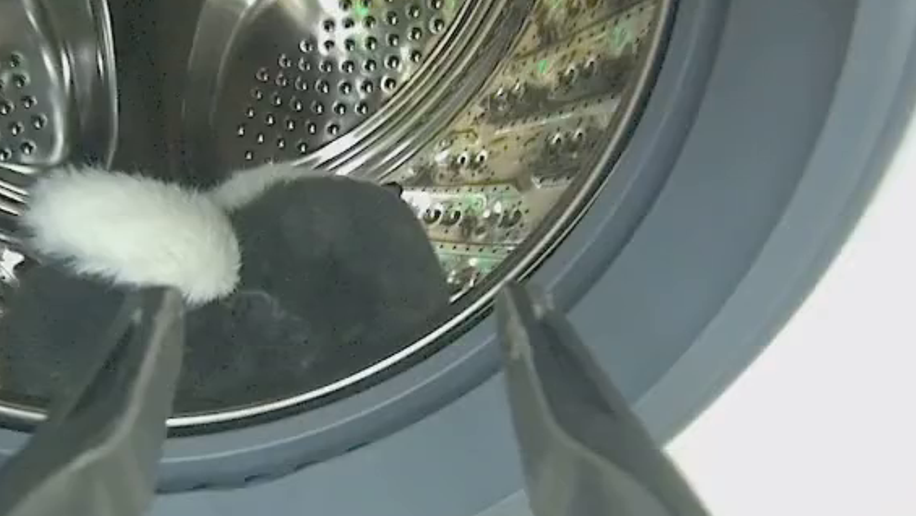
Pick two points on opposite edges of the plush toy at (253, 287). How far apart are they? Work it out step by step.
Actual span ≈ 18.3 cm
Edge pixels: (19, 291), (447, 284)
Span in pixels = √((447 − 19)² + (291 − 284)²) = 428 px
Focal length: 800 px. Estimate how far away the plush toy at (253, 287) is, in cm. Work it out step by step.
Distance from the camera = focal length × actual span / span in pixels = 800 × 18.3 / 428 = 34.2 cm
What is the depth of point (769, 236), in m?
0.208
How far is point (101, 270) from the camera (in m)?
0.331
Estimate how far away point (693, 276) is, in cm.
23.1
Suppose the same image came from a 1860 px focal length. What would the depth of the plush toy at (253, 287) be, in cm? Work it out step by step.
Distance from the camera = focal length × actual span / span in pixels = 1860 × 18.3 / 428 = 79.5 cm
